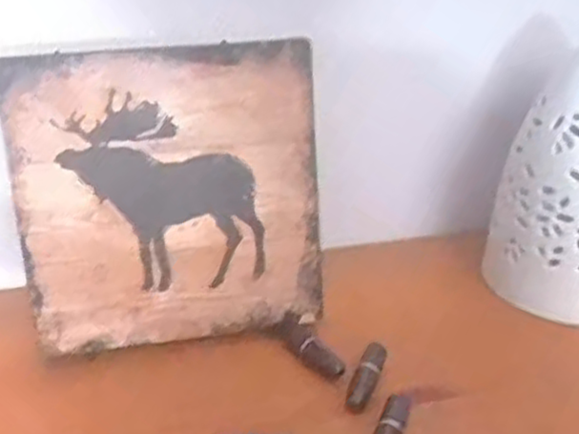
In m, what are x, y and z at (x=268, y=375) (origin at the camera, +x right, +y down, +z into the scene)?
(-0.019, 0.143, 0.678)

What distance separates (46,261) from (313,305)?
0.239 meters

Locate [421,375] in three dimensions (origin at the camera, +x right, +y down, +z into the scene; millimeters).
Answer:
(145, 174, 822)

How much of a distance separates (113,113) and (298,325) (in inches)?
10.02

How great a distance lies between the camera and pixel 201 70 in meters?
0.619

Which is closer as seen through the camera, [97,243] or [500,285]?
[97,243]

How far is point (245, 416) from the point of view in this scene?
2.246 feet

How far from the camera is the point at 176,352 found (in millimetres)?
675

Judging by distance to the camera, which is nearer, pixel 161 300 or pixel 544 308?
pixel 161 300

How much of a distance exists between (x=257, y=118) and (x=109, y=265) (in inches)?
7.01

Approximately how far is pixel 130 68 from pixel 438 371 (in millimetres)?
461

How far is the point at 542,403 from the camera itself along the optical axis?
0.777 metres

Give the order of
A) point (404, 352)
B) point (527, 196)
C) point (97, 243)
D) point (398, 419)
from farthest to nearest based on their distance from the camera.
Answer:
point (404, 352)
point (527, 196)
point (97, 243)
point (398, 419)

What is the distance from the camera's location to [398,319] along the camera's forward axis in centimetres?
80.6

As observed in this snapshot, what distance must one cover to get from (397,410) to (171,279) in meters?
0.225

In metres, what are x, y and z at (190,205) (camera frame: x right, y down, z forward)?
(-0.085, -0.010, 0.644)

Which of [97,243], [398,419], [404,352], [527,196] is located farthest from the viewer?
[404,352]

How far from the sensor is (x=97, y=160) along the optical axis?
0.615 metres

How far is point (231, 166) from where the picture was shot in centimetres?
64.2

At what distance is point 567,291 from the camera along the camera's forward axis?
0.727 m

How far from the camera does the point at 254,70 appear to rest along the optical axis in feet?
2.038

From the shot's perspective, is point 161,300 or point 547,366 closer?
point 161,300

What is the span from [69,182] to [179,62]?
13.4 centimetres
